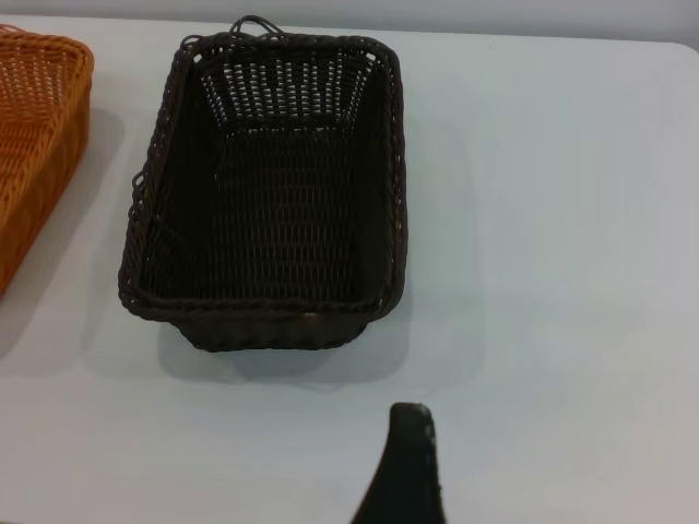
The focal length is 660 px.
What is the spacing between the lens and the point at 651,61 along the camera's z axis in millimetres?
697

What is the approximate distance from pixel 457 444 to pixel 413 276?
14.5 cm

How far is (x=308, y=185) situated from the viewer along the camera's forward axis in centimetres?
60.7

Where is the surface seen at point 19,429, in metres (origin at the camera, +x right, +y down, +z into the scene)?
(-0.239, 0.119, 0.494)

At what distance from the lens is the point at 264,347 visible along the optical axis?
51.0cm

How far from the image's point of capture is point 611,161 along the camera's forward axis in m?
0.623

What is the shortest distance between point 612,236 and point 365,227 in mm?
215

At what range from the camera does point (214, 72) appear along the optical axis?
0.599 metres

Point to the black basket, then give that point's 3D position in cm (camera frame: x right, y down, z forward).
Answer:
(273,198), at (-6.3, -6.3, 59.9)

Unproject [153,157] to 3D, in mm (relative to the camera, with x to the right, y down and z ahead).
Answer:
(-143, -83, 503)

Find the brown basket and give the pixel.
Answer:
(38, 142)

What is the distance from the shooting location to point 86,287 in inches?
21.98

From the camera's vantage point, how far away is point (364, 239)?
21.59 inches

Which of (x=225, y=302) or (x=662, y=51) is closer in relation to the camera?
(x=225, y=302)

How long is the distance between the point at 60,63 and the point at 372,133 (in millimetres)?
298

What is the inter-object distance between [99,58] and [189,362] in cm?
38.7

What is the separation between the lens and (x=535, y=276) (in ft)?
1.820

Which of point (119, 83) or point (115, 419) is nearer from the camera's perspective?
point (115, 419)
